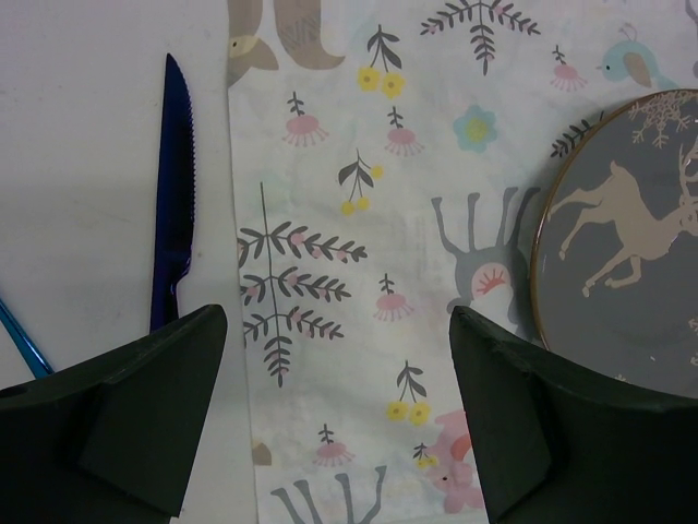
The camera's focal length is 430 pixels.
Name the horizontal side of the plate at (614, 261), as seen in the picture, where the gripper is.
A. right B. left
B. left
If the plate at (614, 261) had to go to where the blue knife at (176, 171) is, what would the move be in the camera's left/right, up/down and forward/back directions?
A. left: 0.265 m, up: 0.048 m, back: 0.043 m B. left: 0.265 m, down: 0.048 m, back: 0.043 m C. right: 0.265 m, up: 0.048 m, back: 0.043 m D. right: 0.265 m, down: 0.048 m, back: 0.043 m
A. left: 0.265 m, up: 0.048 m, back: 0.043 m
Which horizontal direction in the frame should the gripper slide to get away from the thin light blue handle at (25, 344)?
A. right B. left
A. right
